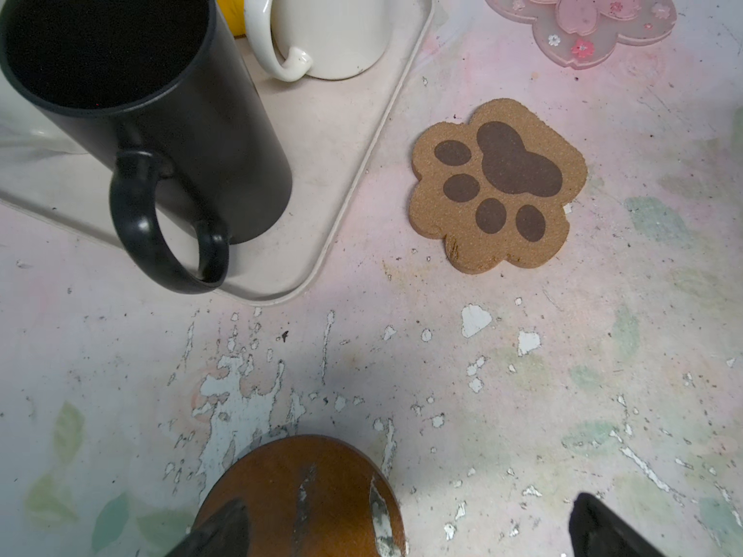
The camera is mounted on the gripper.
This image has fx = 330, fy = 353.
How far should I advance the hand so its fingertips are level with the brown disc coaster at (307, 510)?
Roughly 4.6 cm
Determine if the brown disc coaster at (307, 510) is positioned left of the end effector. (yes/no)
Yes
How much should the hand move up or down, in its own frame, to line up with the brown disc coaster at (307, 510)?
7.5 cm down
